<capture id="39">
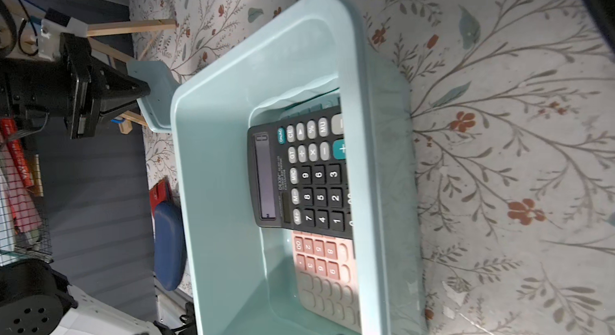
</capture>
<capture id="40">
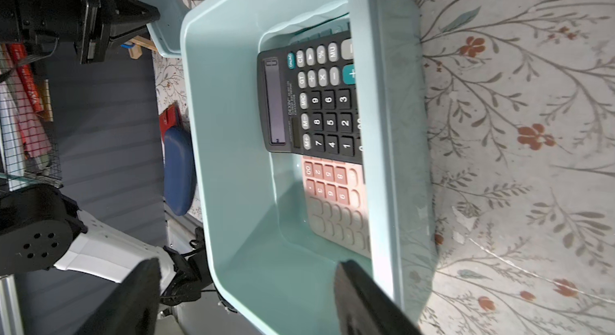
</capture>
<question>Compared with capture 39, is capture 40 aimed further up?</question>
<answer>No</answer>
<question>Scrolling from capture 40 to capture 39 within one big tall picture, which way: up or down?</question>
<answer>Up</answer>
